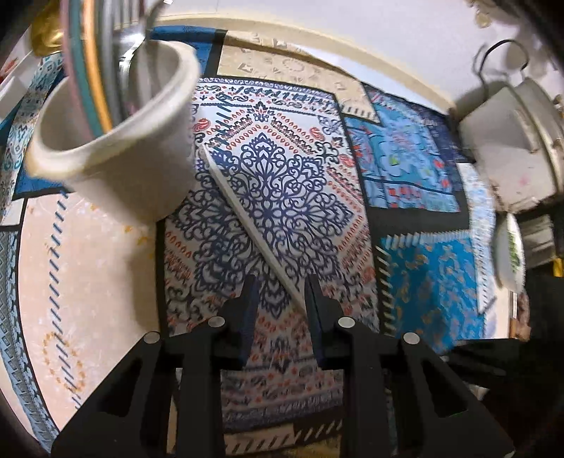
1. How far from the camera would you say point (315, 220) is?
Approximately 17.2 centimeters
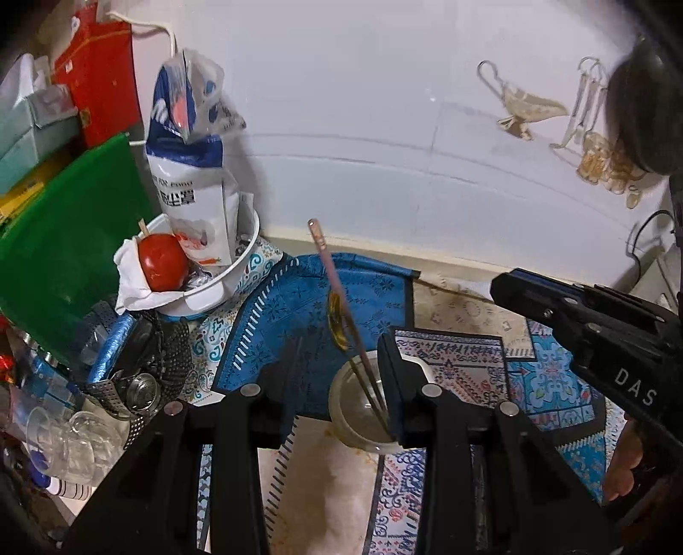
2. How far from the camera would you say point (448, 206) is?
Approximately 32.9 centimeters
